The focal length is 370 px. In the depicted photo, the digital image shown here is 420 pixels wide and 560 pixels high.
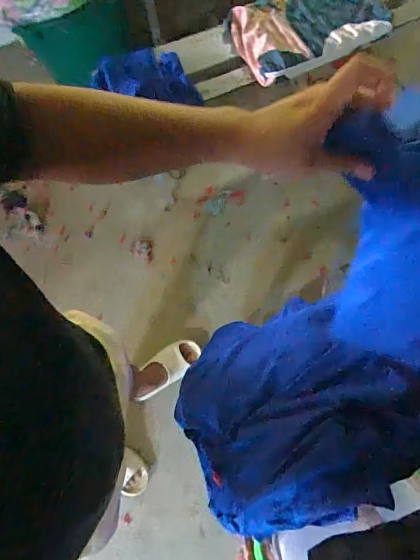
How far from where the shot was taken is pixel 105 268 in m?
1.47

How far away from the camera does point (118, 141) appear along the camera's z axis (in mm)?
380

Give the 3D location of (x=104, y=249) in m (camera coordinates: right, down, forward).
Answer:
(-0.405, -0.130, 1.468)

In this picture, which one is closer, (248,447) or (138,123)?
(138,123)

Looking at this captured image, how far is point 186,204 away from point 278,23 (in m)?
0.70

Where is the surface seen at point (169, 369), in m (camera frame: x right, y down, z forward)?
(-0.132, 0.291, 1.323)

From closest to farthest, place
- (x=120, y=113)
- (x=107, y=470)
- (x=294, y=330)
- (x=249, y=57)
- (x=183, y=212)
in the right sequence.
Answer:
1. (x=120, y=113)
2. (x=107, y=470)
3. (x=294, y=330)
4. (x=249, y=57)
5. (x=183, y=212)

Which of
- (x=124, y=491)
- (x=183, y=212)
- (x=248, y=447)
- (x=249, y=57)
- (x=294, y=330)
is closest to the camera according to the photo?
(x=248, y=447)

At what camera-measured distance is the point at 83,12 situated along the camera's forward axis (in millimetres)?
990

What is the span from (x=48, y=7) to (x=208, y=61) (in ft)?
1.52

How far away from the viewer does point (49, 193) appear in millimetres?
1455

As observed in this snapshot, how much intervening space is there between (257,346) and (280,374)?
88 mm

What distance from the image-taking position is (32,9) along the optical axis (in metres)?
0.97

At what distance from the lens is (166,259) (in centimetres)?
147.2

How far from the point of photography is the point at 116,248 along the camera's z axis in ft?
4.81

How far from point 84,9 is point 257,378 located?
1091mm

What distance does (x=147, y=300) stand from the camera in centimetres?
145.4

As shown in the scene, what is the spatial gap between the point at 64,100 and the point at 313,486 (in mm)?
761

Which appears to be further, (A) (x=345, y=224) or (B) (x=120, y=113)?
(A) (x=345, y=224)

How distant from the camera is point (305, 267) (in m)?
1.42

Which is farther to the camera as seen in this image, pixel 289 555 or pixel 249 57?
pixel 249 57

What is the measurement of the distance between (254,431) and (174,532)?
29.61 inches

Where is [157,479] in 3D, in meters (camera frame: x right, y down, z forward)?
(-0.171, 0.654, 1.362)
